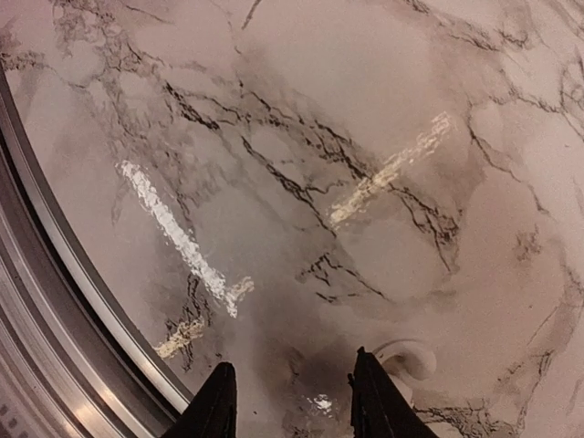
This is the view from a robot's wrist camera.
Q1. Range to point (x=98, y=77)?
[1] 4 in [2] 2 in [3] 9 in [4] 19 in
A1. 1

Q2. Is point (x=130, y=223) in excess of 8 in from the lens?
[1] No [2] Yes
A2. 1

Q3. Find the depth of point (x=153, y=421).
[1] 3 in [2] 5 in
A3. 2

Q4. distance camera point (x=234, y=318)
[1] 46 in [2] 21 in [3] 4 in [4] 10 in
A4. 3

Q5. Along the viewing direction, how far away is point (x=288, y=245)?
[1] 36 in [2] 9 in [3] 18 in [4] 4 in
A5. 4

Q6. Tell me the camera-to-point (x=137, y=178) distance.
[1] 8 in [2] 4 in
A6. 2

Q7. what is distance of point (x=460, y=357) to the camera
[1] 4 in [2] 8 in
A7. 1

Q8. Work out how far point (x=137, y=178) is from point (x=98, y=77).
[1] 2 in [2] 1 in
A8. 1

